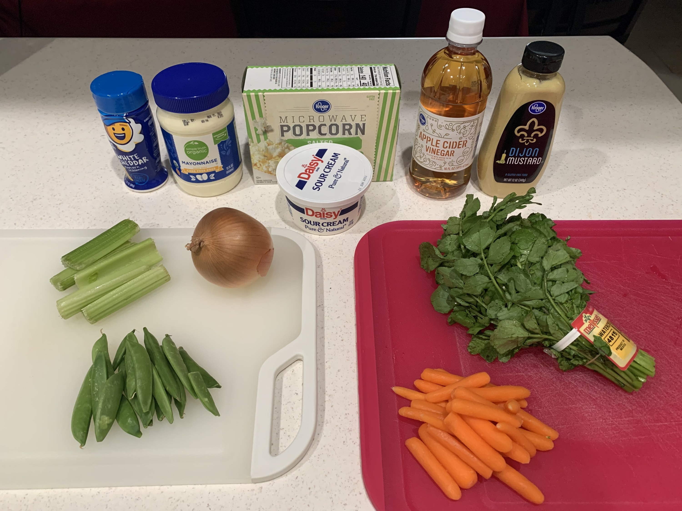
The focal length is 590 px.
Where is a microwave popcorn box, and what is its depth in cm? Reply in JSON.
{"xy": [322, 113], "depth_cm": 61.7}
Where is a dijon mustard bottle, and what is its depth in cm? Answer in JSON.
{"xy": [522, 122], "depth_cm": 59.0}
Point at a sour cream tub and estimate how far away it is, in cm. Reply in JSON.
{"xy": [324, 186], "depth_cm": 59.9}
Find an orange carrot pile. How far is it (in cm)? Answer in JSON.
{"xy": [473, 431], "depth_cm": 46.9}
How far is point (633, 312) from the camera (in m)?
0.570
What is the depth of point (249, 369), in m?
0.528
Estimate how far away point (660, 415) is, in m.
0.512
